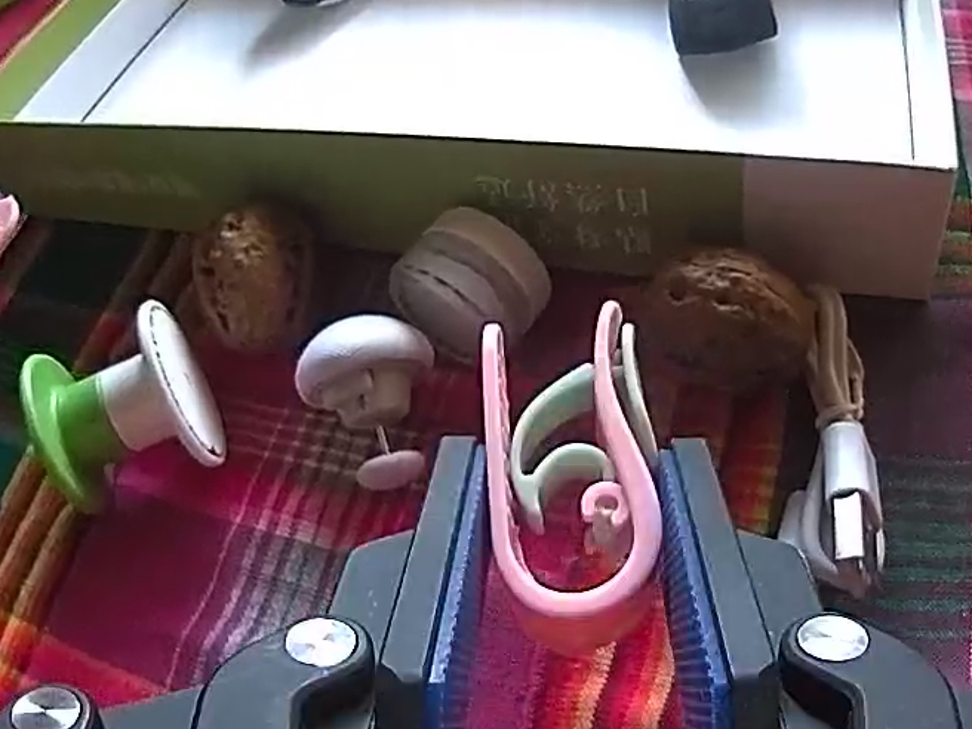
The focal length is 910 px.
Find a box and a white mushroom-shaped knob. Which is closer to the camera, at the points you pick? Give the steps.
Box: pixel (507, 68), depth ≈ 23.8 cm
White mushroom-shaped knob: pixel (359, 369), depth ≈ 15.5 cm
Comparison: 15.5 < 23.8
Closer: white mushroom-shaped knob
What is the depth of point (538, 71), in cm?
23.6
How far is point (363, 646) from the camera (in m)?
0.08
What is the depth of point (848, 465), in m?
0.13
